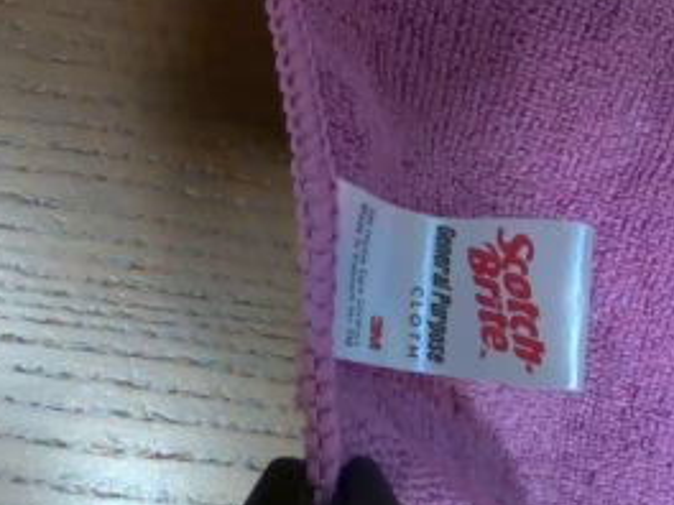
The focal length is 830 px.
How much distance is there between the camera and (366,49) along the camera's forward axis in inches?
4.90

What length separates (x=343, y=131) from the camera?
0.122 metres

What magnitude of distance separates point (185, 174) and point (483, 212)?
0.160ft

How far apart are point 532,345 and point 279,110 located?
0.185ft

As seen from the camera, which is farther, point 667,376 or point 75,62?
point 667,376

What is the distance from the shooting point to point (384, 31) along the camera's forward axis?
0.411 ft

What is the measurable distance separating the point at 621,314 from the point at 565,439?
0.024 meters

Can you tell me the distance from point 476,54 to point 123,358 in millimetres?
77

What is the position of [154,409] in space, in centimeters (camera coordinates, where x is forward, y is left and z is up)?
(14.4, 3.2, -2.7)

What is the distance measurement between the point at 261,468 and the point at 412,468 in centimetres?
2.9

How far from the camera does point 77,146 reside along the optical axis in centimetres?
12.9

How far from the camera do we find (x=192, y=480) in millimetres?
149

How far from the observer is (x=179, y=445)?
5.78 inches

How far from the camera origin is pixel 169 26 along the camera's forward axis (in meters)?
0.126

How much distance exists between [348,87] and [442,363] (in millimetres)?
47

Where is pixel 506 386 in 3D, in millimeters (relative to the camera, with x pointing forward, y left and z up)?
(143, -29, -23)

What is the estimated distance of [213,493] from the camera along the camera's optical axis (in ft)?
0.494

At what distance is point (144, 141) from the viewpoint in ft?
0.428

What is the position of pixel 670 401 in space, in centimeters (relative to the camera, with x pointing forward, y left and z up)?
(14.9, -5.9, -2.6)

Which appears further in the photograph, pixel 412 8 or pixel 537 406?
pixel 537 406

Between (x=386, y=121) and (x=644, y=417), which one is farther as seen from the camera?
(x=644, y=417)
